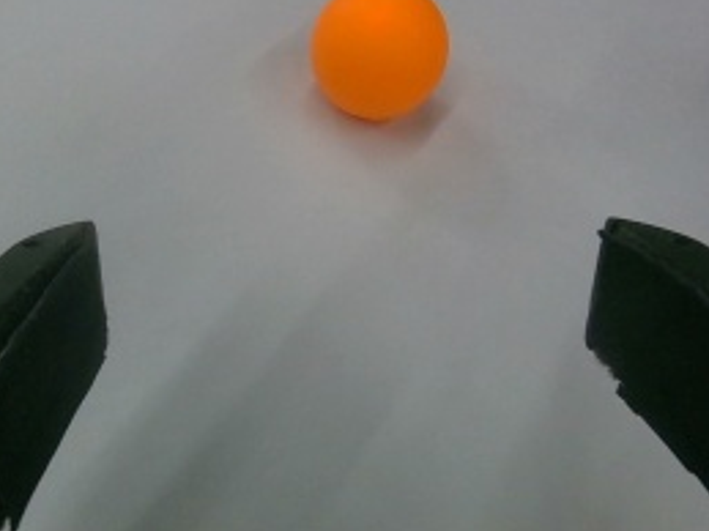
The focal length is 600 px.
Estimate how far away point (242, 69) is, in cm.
19.2
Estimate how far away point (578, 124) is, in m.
0.192
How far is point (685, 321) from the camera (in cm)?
6.6
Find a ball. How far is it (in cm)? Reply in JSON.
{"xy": [384, 47], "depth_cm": 15.7}
